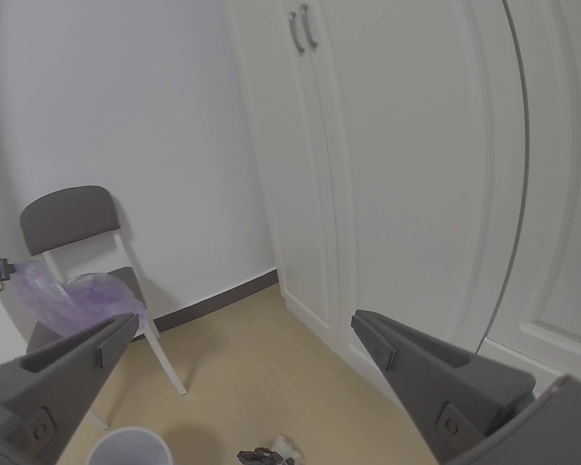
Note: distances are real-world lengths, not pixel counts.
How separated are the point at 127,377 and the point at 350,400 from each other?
877 mm

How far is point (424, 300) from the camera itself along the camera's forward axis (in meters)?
0.463

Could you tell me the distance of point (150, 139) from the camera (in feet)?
2.546

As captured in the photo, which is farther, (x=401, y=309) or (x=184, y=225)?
(x=184, y=225)

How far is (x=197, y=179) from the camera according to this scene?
94.2 cm

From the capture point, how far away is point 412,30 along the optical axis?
26.9cm

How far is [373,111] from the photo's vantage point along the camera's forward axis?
1.324ft

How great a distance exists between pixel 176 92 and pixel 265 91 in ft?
1.447

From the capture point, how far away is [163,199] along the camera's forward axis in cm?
87.8

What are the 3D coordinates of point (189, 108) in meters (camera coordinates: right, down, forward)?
(-0.414, -0.526, 0.831)

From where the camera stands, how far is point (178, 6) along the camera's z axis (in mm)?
644

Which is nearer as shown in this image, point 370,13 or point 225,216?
point 370,13

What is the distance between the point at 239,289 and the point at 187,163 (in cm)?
71.4

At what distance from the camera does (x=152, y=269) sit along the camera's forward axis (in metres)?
0.929

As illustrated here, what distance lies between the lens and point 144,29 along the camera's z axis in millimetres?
605

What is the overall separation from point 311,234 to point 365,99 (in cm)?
43.0

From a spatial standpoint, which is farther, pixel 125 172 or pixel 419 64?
pixel 125 172

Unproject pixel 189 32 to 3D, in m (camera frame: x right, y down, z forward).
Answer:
(-0.405, -0.867, 0.719)

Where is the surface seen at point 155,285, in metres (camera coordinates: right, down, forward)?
(-0.615, 0.265, 0.957)

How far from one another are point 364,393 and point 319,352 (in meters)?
0.241

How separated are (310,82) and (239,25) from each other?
0.423m

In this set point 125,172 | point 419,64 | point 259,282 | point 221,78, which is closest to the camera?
point 419,64

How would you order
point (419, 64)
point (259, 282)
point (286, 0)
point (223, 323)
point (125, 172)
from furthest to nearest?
point (259, 282)
point (223, 323)
point (125, 172)
point (286, 0)
point (419, 64)
